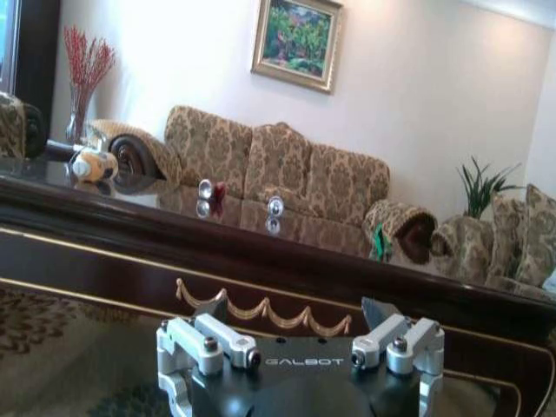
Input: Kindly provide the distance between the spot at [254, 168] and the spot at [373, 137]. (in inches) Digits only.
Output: 50.1
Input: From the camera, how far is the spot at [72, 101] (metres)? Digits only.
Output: 2.454
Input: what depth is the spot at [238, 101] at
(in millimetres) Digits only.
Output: 2768
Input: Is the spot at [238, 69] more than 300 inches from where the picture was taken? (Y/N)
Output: N
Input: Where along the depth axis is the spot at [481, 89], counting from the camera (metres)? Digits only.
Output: 2.891
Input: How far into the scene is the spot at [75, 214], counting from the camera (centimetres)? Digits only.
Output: 65.5
